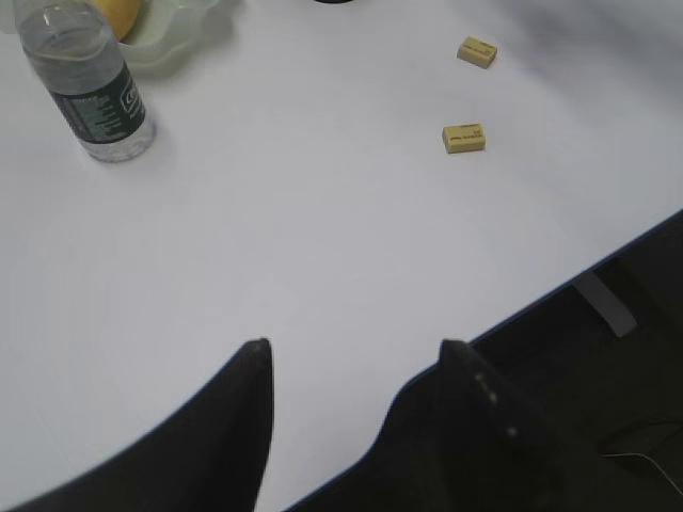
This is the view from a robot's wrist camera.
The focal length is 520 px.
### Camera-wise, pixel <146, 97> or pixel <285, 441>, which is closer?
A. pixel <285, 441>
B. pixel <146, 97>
A

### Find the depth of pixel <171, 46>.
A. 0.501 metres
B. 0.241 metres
A

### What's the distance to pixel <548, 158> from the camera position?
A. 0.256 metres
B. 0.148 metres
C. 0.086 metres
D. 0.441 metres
D

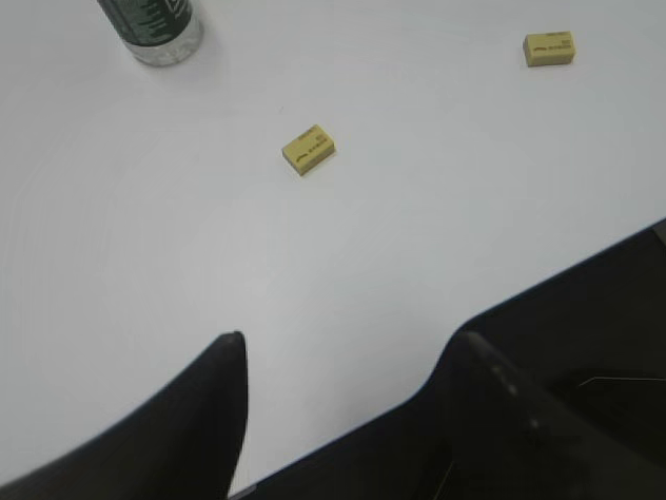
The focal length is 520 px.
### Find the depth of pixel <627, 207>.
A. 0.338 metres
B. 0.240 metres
A

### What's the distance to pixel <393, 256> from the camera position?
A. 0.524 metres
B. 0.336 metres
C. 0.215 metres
B

